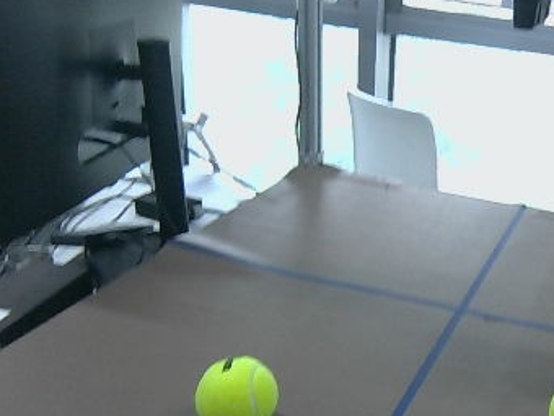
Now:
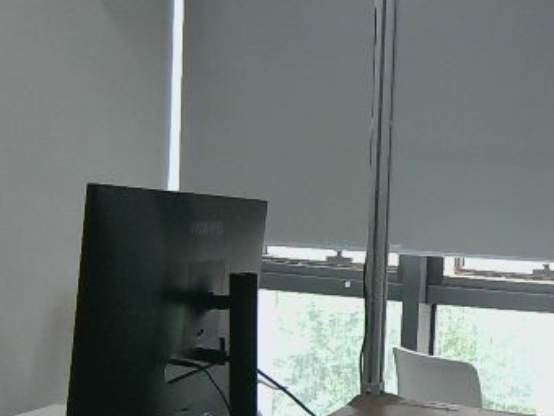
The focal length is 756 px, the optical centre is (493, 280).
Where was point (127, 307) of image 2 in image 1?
[20, 94]
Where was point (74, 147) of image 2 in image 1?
out of view
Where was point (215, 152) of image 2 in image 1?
out of view
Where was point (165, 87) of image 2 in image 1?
out of view
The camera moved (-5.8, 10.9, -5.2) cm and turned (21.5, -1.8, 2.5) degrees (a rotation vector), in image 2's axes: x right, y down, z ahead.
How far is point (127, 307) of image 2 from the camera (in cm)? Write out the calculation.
In image 1: (20, 94)
Lens distortion: small
Without the rotation = (20, 94) rotated by (-21.5, 1.8, -2.5) degrees = (58, 402)
Disparity in y = 402 - 307 = 95 px
Pixels from centre = 402 - 280 = 122 px
Depth = (focal length * move down - pixels from centre * move ahead) / disparity = (756 * 10.9 - 122 * (-5.2)) / 95 = (8240.4 - (-634.4)) / 95 = 8874.8 / 95 = 93.4 cm
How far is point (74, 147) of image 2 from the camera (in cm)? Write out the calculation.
In image 1: out of view, so can't triangulate
Depth by eye: about 221.5 cm
